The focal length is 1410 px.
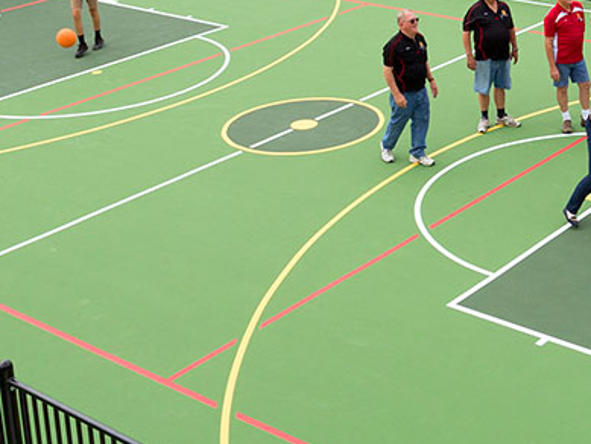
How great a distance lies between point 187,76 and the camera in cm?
1947

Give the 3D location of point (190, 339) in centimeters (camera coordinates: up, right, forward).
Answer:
(-96, -81, 1196)

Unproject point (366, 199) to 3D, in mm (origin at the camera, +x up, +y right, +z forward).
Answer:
(225, 748, 14553)

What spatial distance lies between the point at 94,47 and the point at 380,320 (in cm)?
1044

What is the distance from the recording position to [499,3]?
15670 millimetres

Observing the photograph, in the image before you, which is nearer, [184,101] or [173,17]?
[184,101]

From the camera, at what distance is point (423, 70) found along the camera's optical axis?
14.8 meters

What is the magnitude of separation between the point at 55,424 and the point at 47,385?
2339mm

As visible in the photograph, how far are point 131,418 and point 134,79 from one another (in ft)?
30.6

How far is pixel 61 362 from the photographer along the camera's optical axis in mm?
11774

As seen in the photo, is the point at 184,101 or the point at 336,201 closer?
the point at 336,201

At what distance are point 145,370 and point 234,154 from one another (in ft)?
16.8

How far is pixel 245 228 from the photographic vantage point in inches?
556

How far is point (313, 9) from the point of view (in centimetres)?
2267

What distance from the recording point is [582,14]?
1529 cm

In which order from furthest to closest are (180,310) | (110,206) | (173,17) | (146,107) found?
(173,17), (146,107), (110,206), (180,310)

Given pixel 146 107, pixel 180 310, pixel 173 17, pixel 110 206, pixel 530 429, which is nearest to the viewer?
pixel 530 429

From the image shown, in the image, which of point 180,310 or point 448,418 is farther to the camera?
point 180,310

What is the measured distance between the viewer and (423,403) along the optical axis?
1054 cm

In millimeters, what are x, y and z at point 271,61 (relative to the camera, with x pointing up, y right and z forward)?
(2236, -302, 19947)

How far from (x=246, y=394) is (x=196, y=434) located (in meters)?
0.60

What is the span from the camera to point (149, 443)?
1048 centimetres

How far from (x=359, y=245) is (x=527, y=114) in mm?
4429
